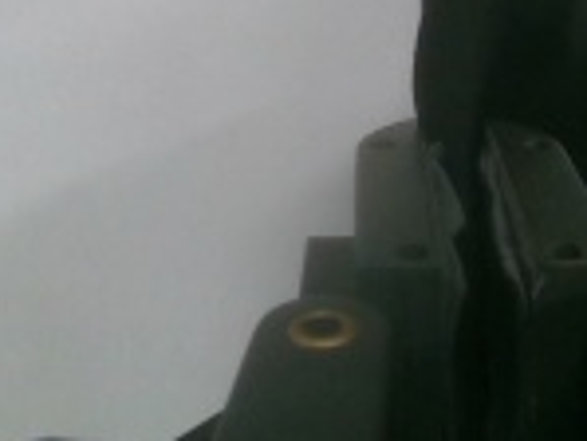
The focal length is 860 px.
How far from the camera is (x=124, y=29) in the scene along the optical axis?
16.2 cm

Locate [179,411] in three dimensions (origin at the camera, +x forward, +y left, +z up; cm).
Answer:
(13.2, 1.7, -2.8)

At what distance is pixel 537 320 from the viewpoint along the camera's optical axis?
0.08 metres

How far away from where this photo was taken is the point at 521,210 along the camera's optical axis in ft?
0.29

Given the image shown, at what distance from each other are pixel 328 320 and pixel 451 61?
65mm

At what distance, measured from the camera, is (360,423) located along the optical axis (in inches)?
2.49

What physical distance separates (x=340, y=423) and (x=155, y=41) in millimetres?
114

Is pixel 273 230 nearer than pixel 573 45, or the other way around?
pixel 273 230

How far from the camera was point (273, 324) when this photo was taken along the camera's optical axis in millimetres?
76

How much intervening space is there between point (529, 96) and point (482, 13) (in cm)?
3.4

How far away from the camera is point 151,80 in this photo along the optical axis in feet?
0.52

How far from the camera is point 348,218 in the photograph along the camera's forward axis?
0.15 m

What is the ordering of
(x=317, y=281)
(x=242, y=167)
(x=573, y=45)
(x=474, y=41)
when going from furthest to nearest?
1. (x=573, y=45)
2. (x=242, y=167)
3. (x=474, y=41)
4. (x=317, y=281)

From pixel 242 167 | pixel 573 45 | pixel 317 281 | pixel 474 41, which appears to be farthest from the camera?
pixel 573 45

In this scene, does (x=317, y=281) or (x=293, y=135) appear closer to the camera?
(x=317, y=281)

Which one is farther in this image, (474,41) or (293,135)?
(293,135)

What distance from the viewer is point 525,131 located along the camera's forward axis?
0.380 ft

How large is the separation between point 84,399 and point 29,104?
53mm

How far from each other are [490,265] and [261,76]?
0.08 metres

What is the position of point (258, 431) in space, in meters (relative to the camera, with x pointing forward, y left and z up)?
(0.063, 0.002, -0.015)

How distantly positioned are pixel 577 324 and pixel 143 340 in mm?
77

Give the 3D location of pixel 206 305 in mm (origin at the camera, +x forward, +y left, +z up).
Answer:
(140, 13, -13)

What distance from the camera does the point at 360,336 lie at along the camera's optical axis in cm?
7.3
